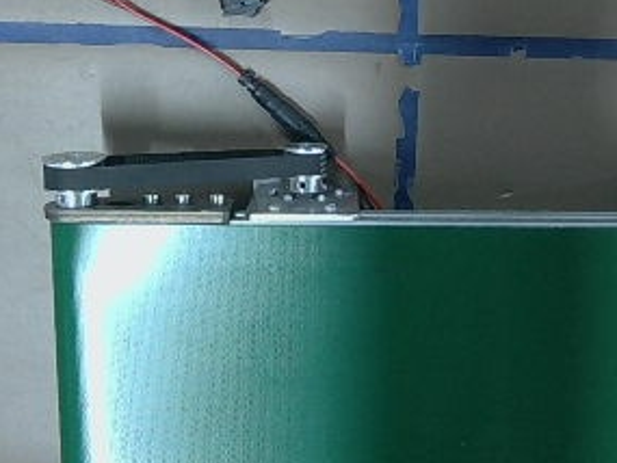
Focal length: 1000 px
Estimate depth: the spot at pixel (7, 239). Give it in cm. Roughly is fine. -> 51
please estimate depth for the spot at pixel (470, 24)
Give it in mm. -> 476
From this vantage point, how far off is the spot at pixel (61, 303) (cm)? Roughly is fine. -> 44
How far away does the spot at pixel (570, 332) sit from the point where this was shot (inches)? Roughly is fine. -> 17
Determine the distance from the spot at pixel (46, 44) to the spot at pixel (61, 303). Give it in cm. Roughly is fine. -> 13
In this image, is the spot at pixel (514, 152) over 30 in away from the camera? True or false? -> False.
